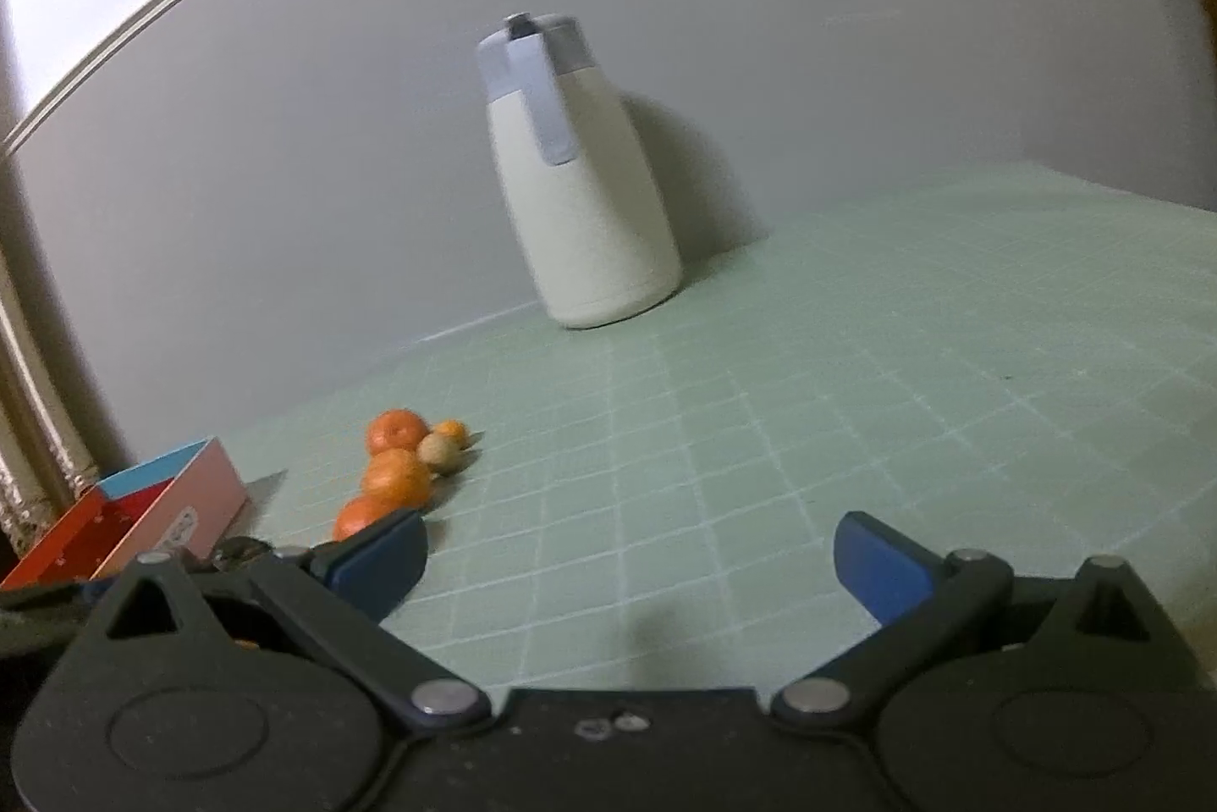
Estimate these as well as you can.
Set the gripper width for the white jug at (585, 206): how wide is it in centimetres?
12.5 cm

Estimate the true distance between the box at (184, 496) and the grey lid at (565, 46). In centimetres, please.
46.9 cm

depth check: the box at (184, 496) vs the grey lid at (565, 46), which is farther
the grey lid

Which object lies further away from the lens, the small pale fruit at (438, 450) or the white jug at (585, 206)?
the white jug

